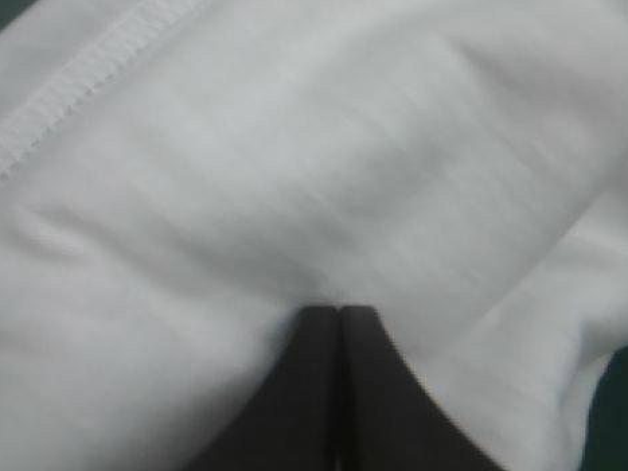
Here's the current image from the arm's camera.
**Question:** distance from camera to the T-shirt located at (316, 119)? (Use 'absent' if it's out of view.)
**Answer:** Approximately 11.7 cm

